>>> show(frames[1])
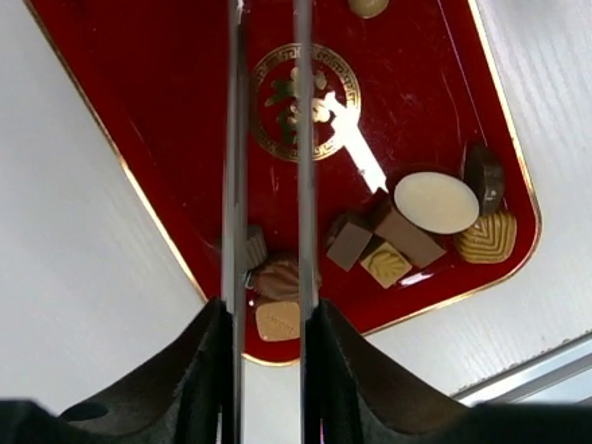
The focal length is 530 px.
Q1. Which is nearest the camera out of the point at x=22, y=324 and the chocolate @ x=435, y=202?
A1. the chocolate @ x=435, y=202

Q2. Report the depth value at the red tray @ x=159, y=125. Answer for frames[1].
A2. 0.254m

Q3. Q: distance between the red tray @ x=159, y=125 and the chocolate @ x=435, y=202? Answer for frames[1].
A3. 0.136m

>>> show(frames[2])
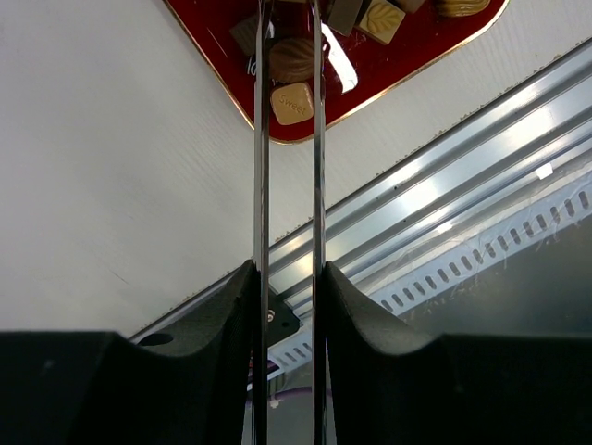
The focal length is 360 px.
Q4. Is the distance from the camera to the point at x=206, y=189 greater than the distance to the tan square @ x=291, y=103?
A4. yes

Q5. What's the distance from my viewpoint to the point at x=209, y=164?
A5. 0.259m

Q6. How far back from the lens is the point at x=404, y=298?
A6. 0.325m

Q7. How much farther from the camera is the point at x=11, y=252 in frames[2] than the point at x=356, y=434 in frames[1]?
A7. 0.227m

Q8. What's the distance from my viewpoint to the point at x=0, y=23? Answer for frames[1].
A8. 0.238m

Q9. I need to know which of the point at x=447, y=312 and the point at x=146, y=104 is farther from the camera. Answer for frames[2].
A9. the point at x=447, y=312

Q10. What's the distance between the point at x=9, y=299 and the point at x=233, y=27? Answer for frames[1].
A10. 0.191m

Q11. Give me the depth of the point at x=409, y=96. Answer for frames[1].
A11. 0.250m

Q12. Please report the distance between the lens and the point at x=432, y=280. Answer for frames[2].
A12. 0.316m

